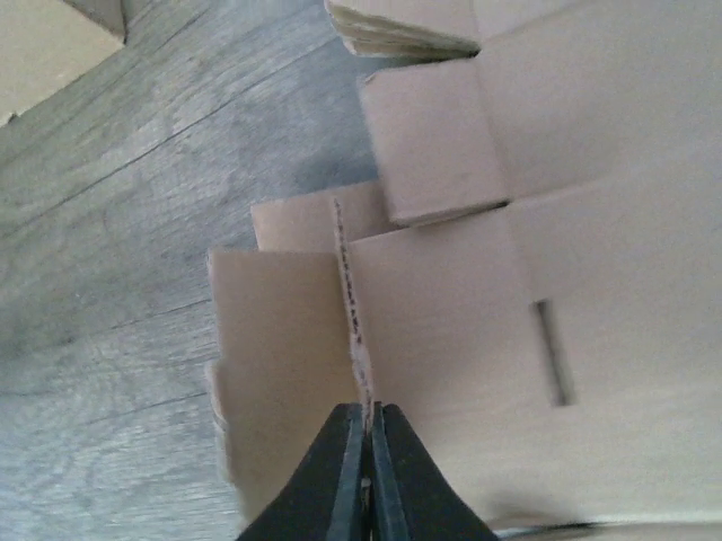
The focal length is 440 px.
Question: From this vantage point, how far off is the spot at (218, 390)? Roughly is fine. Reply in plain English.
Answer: The spot at (218, 390) appears at a camera distance of 0.10 metres.

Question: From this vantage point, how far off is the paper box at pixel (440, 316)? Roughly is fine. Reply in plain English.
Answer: The paper box at pixel (440, 316) appears at a camera distance of 0.14 metres.

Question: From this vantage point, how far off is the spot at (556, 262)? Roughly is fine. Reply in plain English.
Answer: The spot at (556, 262) appears at a camera distance of 0.13 metres.

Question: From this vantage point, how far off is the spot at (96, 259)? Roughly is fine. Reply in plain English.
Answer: The spot at (96, 259) appears at a camera distance of 0.22 metres.

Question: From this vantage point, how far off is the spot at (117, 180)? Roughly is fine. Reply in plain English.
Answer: The spot at (117, 180) appears at a camera distance of 0.22 metres.

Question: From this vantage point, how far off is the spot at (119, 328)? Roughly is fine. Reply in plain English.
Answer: The spot at (119, 328) appears at a camera distance of 0.21 metres.

